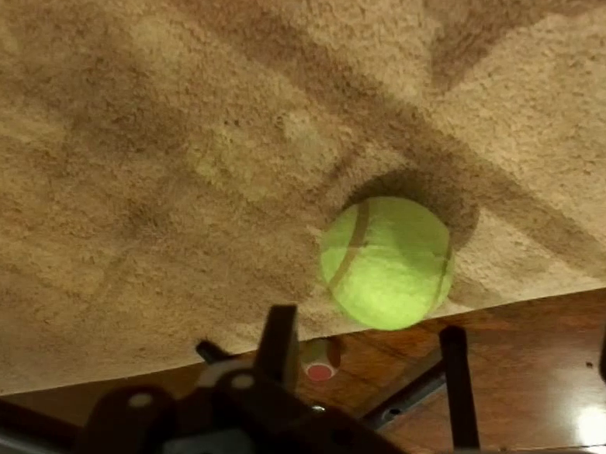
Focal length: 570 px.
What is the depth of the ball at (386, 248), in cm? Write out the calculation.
Physical span ≈ 6.1 cm
Edges: (386, 196), (386, 330)
Span in pixels = 330 − 196 = 134 px
Distance from the camera = focal length × physical span ÷ span in pixels = 570 × 6.1 ÷ 134 = 25.9 cm
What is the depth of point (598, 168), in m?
0.261
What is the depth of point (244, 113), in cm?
25.1
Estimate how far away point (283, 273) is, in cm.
32.0
